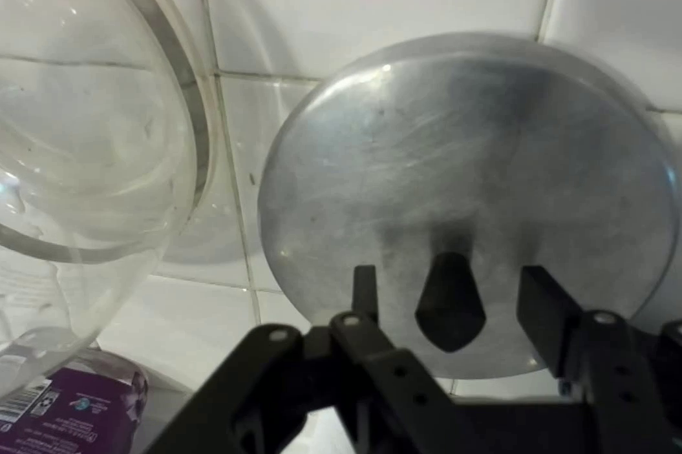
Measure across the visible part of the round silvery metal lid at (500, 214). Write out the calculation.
True span ≈ 14.5 cm
Opposite edges: (285, 122), (658, 282)
Span in pixels = √((658 − 285)² + (282 − 122)²) = 406 px
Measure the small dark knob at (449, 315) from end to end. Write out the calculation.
True span ≈ 3.4 cm
Opposite edges: (433, 260), (460, 348)
Span in pixels = √((460 − 433)² + (348 − 260)²) = 92 px
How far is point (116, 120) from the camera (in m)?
0.189
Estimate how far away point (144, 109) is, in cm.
18.4
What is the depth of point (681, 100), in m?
0.152
